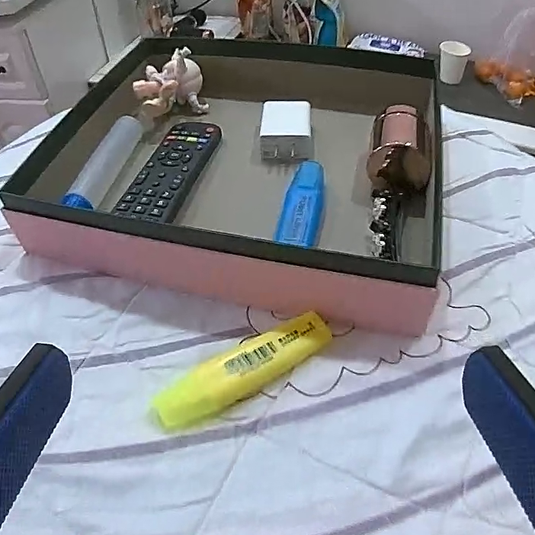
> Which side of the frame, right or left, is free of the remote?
right
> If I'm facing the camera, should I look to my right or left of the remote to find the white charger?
left
